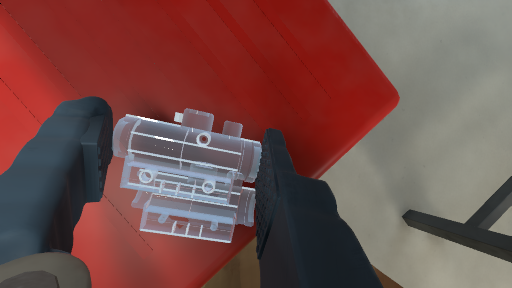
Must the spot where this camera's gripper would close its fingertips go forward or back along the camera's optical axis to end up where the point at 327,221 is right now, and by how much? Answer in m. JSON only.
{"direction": "back", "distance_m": 0.076}

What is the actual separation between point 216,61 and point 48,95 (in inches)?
4.47

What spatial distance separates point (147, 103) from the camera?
0.163 metres

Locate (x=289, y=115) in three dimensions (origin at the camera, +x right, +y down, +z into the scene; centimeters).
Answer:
(2.6, -2.2, 17.9)

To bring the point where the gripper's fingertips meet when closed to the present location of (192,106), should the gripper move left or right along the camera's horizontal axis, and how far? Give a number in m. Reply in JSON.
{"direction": "left", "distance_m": 0.048}

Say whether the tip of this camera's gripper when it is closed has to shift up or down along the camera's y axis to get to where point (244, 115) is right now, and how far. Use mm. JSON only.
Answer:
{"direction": "up", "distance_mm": 25}

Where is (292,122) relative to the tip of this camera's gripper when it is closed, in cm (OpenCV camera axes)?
(2.6, -2.1, 3.4)

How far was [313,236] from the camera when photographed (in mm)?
60

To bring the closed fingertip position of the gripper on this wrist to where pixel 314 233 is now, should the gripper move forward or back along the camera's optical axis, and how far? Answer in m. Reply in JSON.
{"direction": "back", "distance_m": 0.083}

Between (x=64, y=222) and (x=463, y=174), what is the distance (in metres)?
0.976

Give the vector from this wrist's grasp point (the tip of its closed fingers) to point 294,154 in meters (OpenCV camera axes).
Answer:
(0.028, 0.004, 0.033)

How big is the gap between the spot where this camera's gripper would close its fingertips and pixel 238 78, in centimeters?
6.3

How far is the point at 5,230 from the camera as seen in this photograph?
0.151 ft

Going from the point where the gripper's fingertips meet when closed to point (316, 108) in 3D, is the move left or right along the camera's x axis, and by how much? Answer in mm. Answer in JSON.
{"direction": "right", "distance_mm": 46}

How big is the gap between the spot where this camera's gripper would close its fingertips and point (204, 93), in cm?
6.2

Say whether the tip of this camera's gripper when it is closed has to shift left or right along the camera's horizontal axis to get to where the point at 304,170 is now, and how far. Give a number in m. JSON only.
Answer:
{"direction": "right", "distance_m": 0.036}

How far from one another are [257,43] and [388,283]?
0.275 meters

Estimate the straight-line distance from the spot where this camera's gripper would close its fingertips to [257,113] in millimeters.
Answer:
40

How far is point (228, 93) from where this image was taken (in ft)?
0.566

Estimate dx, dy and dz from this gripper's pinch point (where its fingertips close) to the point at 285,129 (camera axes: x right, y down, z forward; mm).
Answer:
(21, -15, 33)
